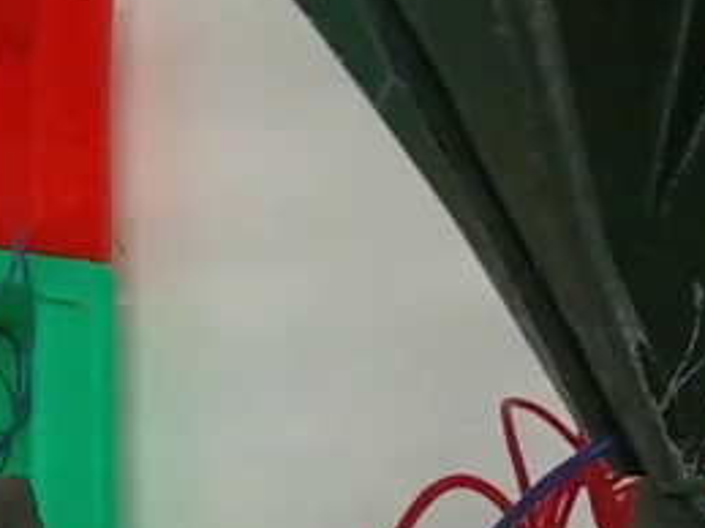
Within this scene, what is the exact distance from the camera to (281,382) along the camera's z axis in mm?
416

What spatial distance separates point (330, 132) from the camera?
0.436 m

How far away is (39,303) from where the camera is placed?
0.400 metres

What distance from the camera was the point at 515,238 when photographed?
11.4 cm

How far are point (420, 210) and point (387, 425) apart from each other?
77mm

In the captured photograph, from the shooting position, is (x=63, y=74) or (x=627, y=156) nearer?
(x=627, y=156)

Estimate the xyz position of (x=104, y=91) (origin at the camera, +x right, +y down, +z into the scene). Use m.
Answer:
(-0.091, -0.063, 0.438)

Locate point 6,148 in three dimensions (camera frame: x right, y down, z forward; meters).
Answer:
(-0.139, -0.046, 0.477)

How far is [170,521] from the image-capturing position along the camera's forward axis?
416mm

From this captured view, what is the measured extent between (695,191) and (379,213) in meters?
0.309

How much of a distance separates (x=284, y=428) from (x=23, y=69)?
0.190 meters

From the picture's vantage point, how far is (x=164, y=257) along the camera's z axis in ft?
1.455

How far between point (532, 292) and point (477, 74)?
2.8 cm

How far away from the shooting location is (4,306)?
0.427 meters

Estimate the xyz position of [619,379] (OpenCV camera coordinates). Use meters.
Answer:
(0.027, 0.012, 0.117)

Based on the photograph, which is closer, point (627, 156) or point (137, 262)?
point (627, 156)

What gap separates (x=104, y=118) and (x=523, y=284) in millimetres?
339

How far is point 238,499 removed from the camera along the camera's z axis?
41.0 centimetres

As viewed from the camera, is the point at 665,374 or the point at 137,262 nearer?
the point at 665,374

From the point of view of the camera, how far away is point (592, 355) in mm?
118

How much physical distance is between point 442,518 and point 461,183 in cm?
28.9
